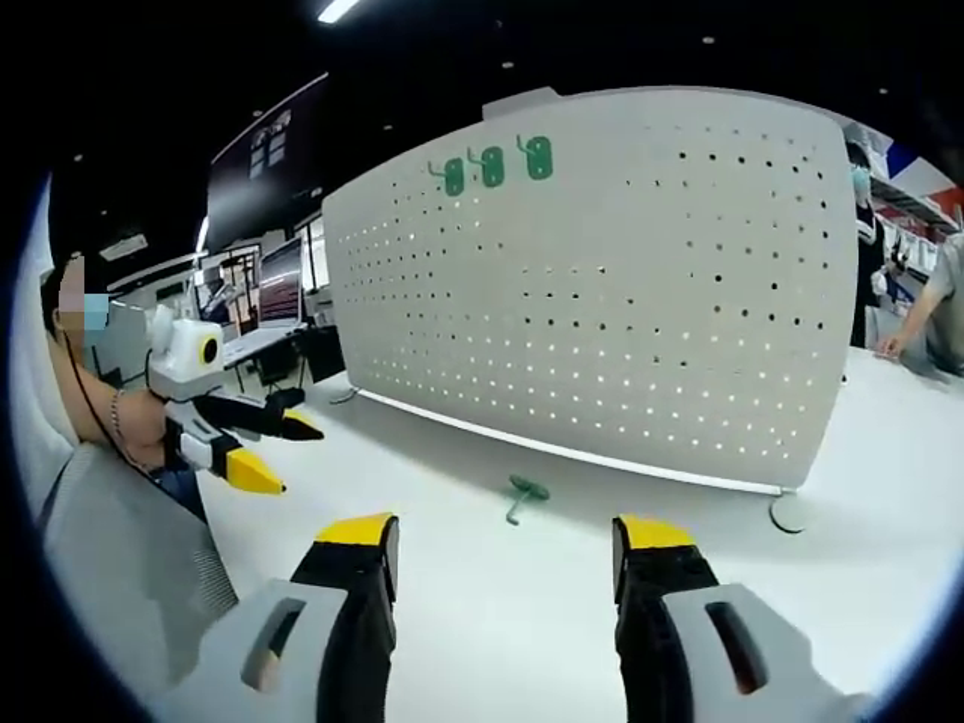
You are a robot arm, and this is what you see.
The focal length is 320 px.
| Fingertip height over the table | 12.5 cm. |
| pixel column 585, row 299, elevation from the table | 17.8 cm. |
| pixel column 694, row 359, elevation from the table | 13.3 cm. |
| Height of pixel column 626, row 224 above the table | 24.6 cm. |
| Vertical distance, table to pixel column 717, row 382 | 11.5 cm. |
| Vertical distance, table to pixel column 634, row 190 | 27.6 cm. |
